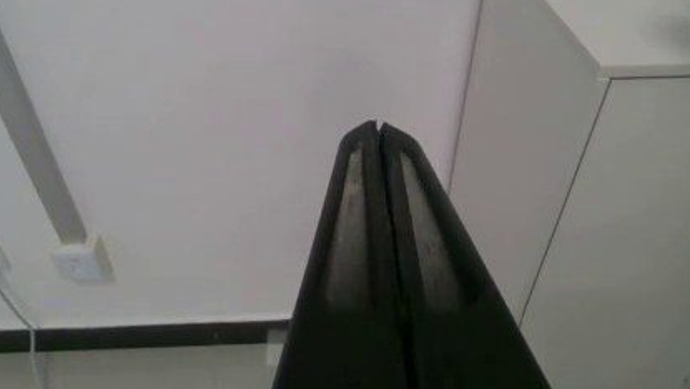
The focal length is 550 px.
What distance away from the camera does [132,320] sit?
3.357 feet

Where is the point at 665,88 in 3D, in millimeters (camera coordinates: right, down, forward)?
(222, -73, 378)

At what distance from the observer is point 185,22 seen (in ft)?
2.035

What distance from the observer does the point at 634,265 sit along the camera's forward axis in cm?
51.5

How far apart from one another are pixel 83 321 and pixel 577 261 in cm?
88.6

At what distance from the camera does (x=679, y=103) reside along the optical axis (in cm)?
38.7

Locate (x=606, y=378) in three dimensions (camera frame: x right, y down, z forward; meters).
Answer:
(0.322, 0.226, 0.693)

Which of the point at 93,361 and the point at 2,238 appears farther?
the point at 93,361

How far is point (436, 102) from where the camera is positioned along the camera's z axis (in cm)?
72.1

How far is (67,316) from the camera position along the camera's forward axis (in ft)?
3.289

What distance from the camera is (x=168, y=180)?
2.577 ft

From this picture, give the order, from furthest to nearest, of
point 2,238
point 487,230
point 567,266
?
point 2,238
point 487,230
point 567,266

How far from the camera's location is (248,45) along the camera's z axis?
646mm

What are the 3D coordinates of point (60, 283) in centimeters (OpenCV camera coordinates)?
(-49.0, 15.3, 93.6)

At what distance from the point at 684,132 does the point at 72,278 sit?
86.5 centimetres

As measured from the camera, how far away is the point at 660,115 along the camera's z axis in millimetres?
391

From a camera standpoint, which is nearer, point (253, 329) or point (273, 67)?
point (273, 67)

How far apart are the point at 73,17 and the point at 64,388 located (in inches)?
28.86

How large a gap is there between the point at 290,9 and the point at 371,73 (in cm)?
13.1

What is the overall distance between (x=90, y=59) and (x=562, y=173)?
542 millimetres

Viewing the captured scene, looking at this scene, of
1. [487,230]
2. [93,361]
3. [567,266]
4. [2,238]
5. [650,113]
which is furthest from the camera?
[93,361]

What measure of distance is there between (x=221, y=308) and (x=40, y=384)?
0.371 meters

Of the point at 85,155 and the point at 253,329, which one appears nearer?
the point at 85,155
